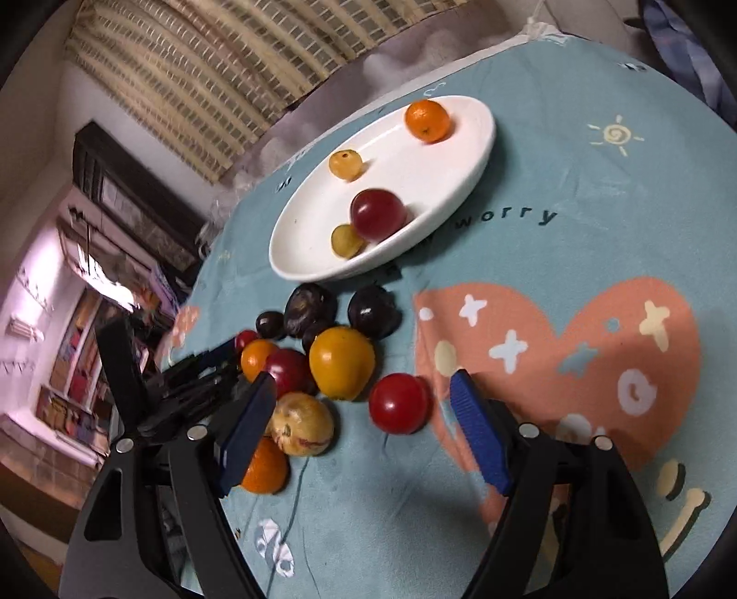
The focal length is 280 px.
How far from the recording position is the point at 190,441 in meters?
0.064

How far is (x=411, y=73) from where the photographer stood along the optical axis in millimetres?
739

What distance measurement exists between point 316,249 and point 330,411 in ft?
0.541

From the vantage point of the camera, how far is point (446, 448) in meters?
0.111

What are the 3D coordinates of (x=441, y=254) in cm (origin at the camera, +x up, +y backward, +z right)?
(3.0, -17.7, 4.9)

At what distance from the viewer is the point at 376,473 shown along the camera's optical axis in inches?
4.94

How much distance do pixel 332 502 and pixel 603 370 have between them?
150 millimetres

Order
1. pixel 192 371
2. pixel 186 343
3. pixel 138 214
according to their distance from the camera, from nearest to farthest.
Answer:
pixel 192 371
pixel 186 343
pixel 138 214

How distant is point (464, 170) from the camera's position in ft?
0.651

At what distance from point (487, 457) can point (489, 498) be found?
3.6 centimetres

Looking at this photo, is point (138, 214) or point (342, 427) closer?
point (342, 427)

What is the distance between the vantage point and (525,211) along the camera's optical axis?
14.6 centimetres

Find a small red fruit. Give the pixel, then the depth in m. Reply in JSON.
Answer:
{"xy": [399, 403], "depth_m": 0.122}

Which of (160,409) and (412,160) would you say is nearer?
(160,409)

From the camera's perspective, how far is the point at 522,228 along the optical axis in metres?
0.142

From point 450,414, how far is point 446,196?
11.6 centimetres

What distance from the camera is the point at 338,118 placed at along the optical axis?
0.943 meters

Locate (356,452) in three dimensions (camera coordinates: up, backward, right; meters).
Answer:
(-0.083, -0.140, -0.005)

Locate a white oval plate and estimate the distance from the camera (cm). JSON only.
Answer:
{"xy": [304, 258], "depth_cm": 27.3}
